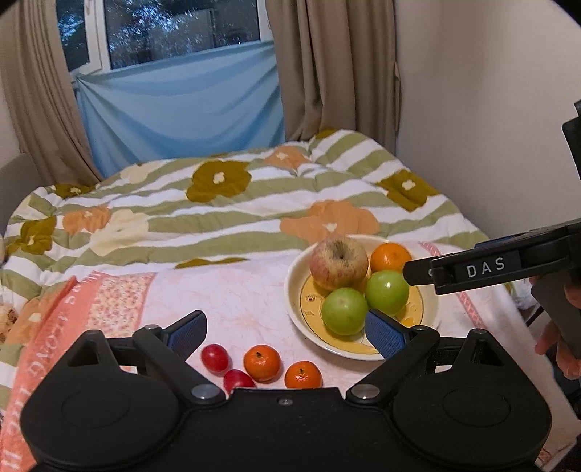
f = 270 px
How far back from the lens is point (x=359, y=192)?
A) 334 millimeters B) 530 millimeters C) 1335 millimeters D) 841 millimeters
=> D
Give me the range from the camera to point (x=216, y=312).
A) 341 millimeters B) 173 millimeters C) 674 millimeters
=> A
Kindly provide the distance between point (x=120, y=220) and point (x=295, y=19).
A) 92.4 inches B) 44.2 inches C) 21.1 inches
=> B
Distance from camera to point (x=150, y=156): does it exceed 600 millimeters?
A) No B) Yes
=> B
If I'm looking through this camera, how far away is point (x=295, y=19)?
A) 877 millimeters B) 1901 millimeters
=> A
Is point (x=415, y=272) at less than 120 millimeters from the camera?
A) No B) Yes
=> A
